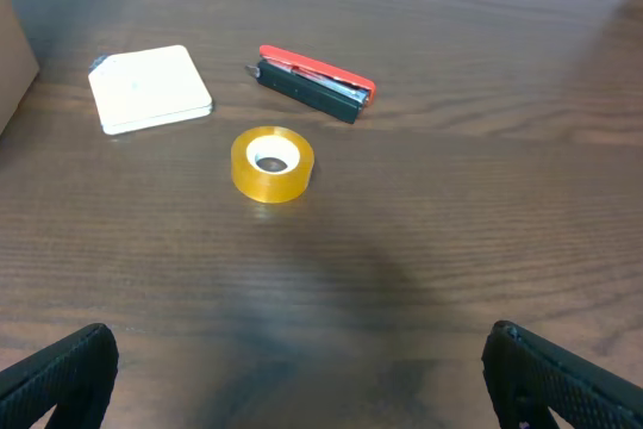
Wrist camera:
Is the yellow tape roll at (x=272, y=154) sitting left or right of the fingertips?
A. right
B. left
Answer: B
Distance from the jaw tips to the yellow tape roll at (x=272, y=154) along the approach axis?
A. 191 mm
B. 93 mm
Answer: A
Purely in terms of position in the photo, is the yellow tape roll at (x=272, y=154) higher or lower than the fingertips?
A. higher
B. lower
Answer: A
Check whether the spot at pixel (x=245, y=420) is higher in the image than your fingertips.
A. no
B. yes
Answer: A
